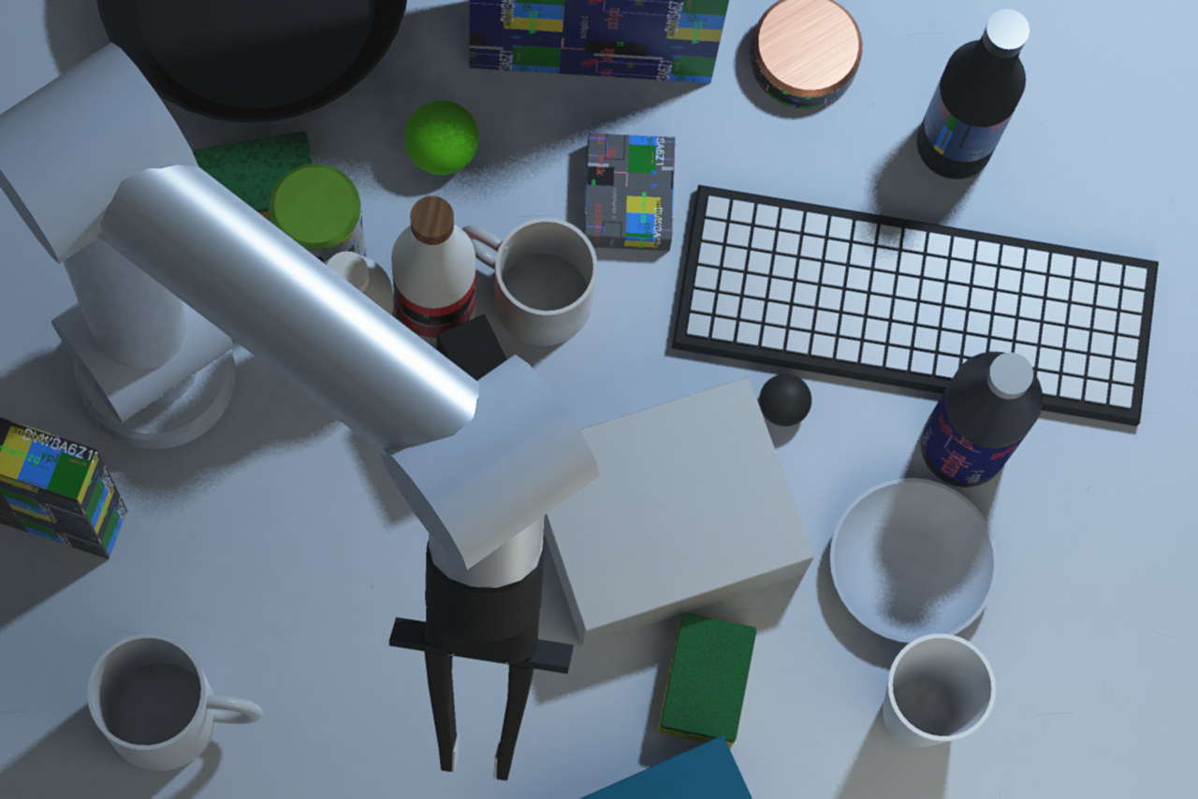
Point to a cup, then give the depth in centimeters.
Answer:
[938, 690], 217.0 centimeters

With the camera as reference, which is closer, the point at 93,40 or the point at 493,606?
the point at 493,606

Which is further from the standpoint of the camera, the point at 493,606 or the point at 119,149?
the point at 493,606

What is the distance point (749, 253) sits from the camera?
2.242m

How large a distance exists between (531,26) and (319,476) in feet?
1.217

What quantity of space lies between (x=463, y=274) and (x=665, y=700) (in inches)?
13.45

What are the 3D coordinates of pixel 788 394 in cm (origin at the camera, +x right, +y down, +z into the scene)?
(14.1, -0.4, 218.7)

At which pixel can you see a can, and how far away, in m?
(806, 51), 2.264 m

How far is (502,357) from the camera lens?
6.971 ft

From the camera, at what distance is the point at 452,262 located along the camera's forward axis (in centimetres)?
206.7

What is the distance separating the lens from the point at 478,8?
7.120ft

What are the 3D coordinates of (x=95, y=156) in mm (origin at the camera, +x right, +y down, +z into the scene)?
(-282, -136, 1654)

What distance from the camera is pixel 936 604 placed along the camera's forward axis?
2.186 metres

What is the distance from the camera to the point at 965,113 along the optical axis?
2153 millimetres

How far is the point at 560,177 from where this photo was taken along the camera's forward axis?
2266 mm

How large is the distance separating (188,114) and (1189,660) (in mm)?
863

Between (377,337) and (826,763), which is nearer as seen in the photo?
(377,337)

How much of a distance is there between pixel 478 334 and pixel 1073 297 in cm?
46.3

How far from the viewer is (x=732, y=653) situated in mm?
2143
